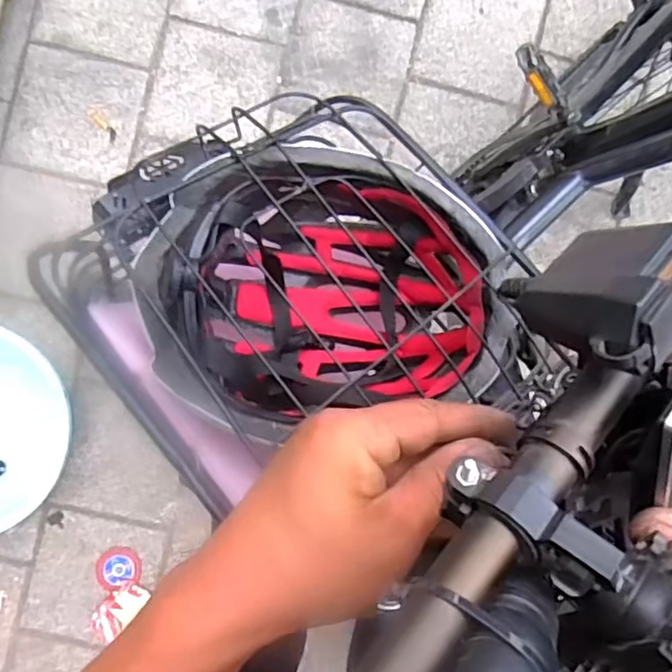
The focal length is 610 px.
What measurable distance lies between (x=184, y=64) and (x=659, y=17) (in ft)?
2.751

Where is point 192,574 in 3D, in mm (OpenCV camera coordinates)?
(-60, 99, 255)

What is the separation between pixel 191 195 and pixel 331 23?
96.4 cm

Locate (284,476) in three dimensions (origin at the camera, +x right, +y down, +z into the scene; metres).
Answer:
(-0.021, 0.059, 0.257)

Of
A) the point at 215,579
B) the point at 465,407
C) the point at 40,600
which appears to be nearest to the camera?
the point at 215,579

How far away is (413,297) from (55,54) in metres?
1.067

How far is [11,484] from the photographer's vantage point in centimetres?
118.8

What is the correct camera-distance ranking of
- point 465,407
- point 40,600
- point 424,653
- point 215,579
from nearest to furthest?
point 424,653
point 215,579
point 465,407
point 40,600

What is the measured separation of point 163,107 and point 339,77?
0.353 m

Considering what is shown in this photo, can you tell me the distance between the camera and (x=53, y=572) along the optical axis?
3.875 feet

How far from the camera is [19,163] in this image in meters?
1.177

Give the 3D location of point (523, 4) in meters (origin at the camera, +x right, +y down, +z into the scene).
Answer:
(0.379, -0.670, 1.243)

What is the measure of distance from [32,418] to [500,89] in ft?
3.773

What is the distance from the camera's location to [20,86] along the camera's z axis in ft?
3.918

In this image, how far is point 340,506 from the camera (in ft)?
0.837

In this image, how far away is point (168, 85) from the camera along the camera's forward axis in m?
1.213

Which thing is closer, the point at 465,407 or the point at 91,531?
the point at 465,407

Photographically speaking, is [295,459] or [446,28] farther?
[446,28]

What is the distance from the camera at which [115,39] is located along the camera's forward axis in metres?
1.203

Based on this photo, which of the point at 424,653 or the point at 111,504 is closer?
the point at 424,653

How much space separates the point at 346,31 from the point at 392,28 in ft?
0.306

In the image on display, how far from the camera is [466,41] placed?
1249 millimetres

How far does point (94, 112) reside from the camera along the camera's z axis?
1.200 meters
